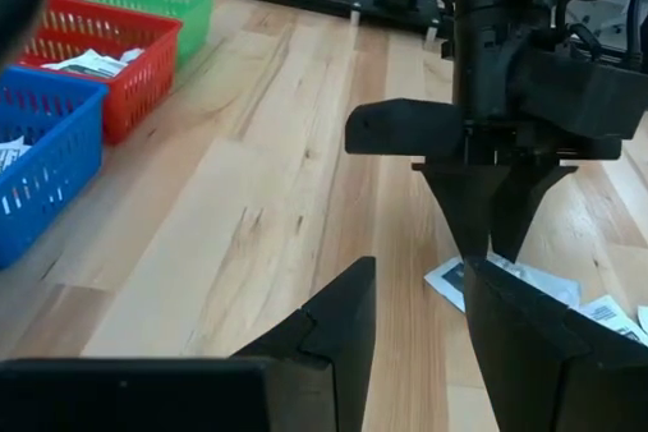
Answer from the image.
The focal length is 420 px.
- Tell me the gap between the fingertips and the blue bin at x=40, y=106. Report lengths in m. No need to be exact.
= 0.28
